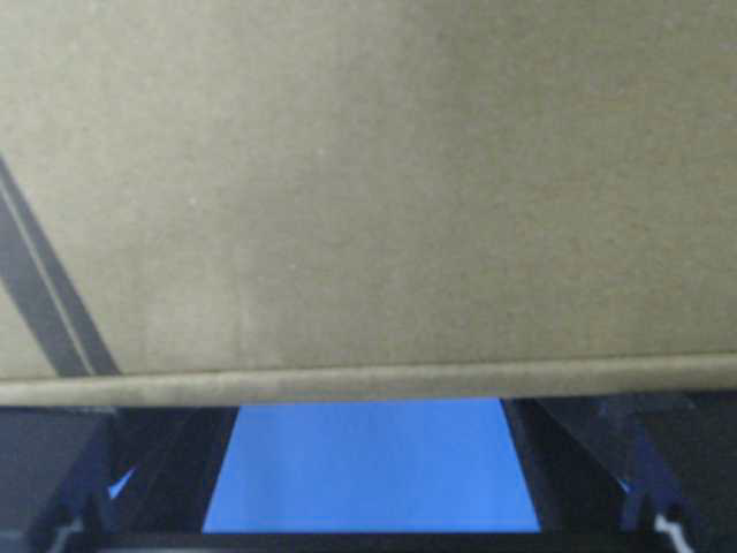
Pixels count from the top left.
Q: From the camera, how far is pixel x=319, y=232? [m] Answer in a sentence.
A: From where the picture was taken, pixel x=319, y=232 is about 0.088 meters away.
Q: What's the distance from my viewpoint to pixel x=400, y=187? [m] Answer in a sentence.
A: The z-distance from the camera to pixel x=400, y=187 is 0.085 meters.
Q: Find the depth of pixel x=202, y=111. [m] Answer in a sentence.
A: From the lens, pixel x=202, y=111 is about 0.082 meters away.
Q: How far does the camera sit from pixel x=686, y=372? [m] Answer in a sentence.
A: From the viewpoint of this photo, pixel x=686, y=372 is 0.093 meters away.
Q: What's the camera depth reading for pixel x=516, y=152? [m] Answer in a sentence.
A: Pixel x=516, y=152 appears at a camera distance of 0.084 meters.
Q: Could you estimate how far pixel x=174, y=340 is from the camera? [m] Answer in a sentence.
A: The z-distance from the camera to pixel x=174, y=340 is 0.095 meters.
